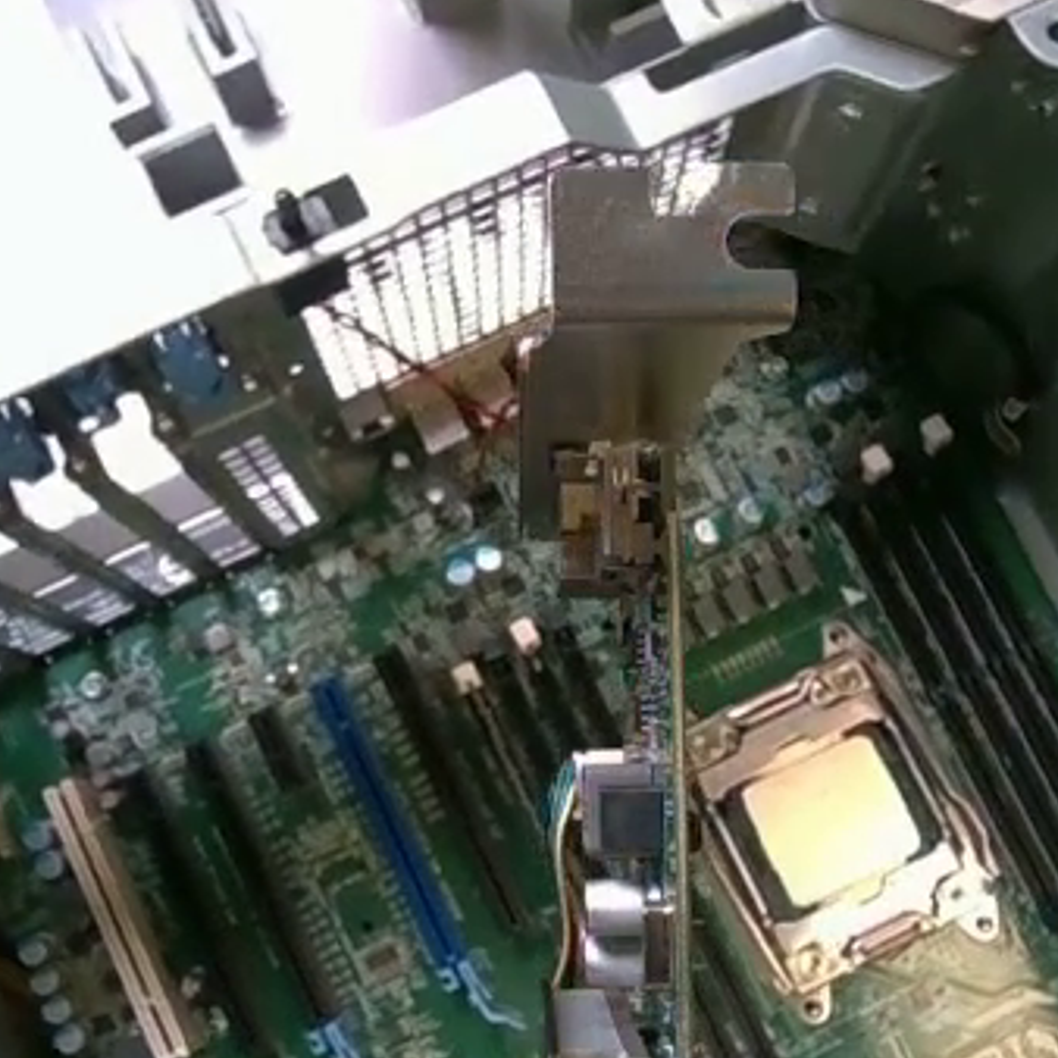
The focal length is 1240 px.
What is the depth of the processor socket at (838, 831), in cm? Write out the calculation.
True size ≈ 8.3 cm
Edge pixels: (768, 691), (897, 949)
Apparent size = sqrt((897 - 768)^2 + (949 - 691)^2) = 288 px
Distance from the camera = focal length * true size / apparent size = 1240 * 8.3 / 288 = 35.7 cm
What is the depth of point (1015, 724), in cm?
36.4
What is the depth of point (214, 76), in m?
0.39
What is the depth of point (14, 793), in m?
0.37
